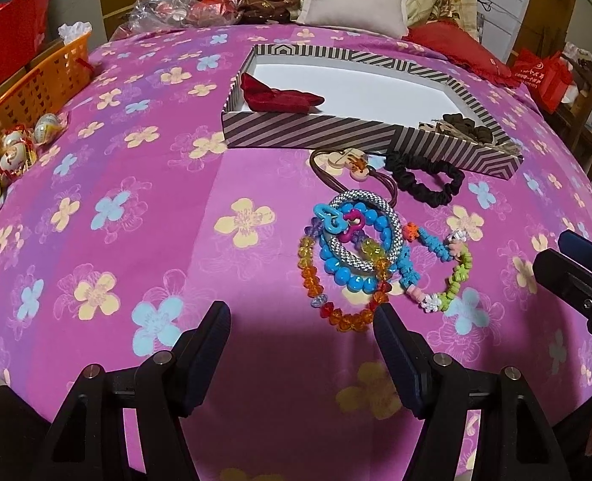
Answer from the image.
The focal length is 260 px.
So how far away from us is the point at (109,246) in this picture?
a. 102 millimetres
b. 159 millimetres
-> b. 159 millimetres
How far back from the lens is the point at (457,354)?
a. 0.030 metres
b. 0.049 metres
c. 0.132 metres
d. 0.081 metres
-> c. 0.132 metres
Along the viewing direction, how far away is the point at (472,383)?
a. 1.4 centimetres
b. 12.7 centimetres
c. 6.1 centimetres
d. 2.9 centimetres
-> c. 6.1 centimetres
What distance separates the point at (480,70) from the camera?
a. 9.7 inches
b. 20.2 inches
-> b. 20.2 inches
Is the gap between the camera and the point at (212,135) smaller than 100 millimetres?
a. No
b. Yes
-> a. No
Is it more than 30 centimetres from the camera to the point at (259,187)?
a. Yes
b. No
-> b. No
